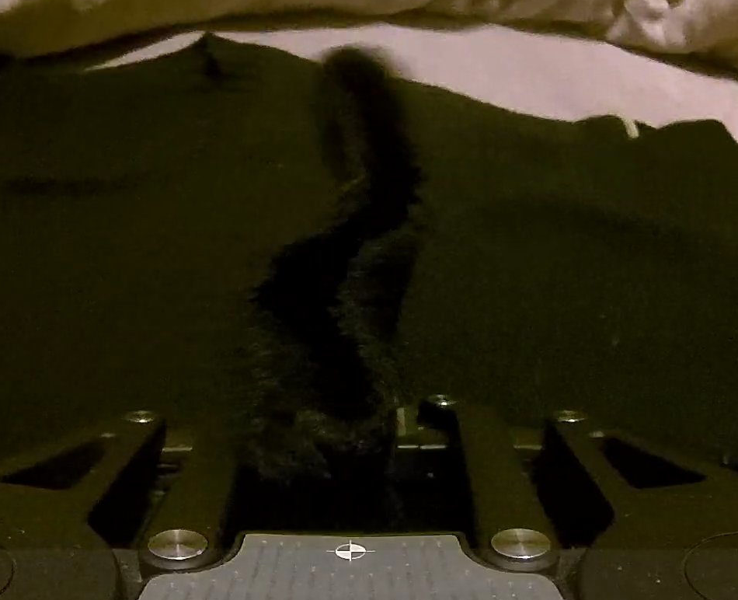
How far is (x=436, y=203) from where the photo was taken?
24.6 centimetres

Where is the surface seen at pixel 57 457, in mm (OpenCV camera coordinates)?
(-48, 26, 79)

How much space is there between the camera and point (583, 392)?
0.193 m

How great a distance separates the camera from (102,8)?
29.9cm

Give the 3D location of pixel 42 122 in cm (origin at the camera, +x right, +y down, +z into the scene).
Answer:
(-16.8, -8.8, 25.3)

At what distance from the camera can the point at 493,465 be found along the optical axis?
0.271 ft

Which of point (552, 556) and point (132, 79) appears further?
point (132, 79)

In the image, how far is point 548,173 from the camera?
0.266 metres

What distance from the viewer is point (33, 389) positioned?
0.162 meters

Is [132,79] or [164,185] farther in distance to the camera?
[132,79]

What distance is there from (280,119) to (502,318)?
14.7cm

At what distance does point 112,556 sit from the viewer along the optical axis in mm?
58

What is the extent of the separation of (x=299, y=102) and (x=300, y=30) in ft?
0.381

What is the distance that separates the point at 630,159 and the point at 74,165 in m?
0.274

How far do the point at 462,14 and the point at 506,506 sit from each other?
0.426 meters

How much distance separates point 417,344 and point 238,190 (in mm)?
104

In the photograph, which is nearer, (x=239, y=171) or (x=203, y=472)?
(x=203, y=472)

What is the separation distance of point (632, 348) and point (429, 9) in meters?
0.314

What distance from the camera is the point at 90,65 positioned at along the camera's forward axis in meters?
0.310

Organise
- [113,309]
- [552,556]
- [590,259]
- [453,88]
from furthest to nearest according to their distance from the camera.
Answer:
[453,88]
[590,259]
[113,309]
[552,556]

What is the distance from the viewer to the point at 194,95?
283 mm

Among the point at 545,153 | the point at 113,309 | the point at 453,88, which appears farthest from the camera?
the point at 453,88

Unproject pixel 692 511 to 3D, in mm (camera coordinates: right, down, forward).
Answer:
(43, 29, 65)
